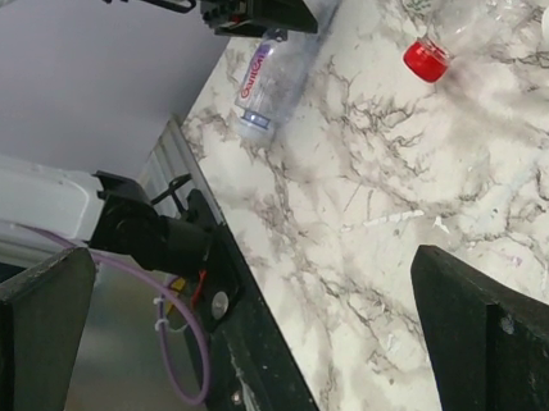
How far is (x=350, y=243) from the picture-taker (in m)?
0.470

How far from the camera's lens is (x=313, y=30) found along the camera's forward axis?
55.7cm

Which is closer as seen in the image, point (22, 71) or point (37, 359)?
point (37, 359)

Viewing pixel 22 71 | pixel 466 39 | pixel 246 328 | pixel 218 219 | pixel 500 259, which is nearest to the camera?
pixel 500 259

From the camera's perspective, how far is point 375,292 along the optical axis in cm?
43.4

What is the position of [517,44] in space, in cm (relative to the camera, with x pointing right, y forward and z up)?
(17.2, 38.8, 11.5)

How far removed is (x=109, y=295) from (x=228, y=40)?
17.05 inches

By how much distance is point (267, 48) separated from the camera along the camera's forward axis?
60.2 centimetres

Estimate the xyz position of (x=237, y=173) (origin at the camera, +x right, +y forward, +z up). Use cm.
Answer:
(-4.3, 65.6, 3.8)

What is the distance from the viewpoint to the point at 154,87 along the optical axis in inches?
32.53

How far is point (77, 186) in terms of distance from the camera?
1.761ft

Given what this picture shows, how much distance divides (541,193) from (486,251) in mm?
51

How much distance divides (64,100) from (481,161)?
613 millimetres

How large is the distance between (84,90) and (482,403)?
0.783 meters

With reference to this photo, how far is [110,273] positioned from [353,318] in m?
0.552

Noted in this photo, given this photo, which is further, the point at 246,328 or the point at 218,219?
the point at 218,219

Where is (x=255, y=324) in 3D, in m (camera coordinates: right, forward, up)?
(-0.018, 0.545, -0.116)

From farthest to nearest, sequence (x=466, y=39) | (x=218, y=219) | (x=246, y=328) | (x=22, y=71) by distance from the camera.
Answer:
(x=22, y=71) > (x=218, y=219) > (x=246, y=328) > (x=466, y=39)

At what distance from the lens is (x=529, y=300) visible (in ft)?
0.339

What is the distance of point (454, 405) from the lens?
0.118m

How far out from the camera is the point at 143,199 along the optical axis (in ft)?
1.912

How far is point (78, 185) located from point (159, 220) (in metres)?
0.092

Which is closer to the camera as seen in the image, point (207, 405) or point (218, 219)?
point (207, 405)
